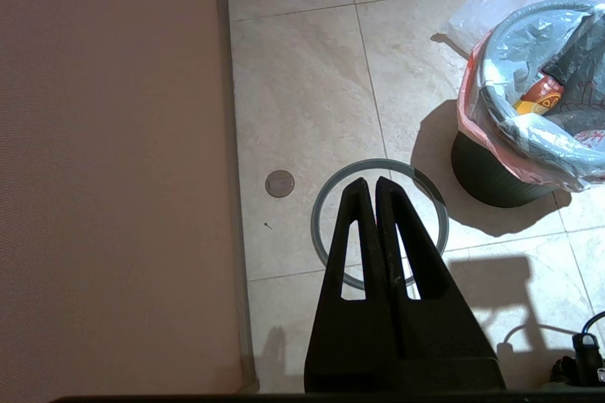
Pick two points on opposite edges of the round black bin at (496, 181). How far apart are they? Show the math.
Real size ≈ 16.6 cm
Opposite edges: (451, 155), (530, 201)
Size in the image = √((530 − 451)² + (201 − 155)²) = 91 px
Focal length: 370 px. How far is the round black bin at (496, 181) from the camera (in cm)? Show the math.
Distance from the camera = focal length × real size ÷ size in the image = 370 × 16.6 ÷ 91 = 67.5 cm
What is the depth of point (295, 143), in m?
0.749
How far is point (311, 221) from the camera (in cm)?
69.5
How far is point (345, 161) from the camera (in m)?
0.734
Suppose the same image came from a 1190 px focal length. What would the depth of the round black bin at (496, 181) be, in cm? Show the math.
Distance from the camera = focal length × real size ÷ size in the image = 1190 × 16.6 ÷ 91 = 217.1 cm
